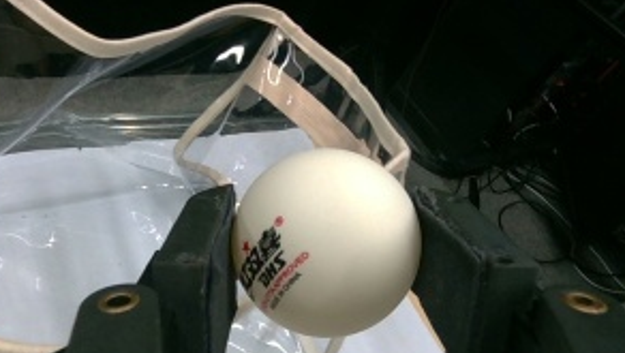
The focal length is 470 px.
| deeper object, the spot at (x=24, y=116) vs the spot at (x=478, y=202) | The spot at (x=478, y=202) |
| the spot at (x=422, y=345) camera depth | 0.41 metres |
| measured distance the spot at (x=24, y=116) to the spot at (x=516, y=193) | 1.75 metres |
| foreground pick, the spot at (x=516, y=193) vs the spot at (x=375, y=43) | The spot at (x=375, y=43) |
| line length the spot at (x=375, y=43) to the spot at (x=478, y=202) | 0.65 metres |
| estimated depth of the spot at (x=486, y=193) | 1.69 metres |
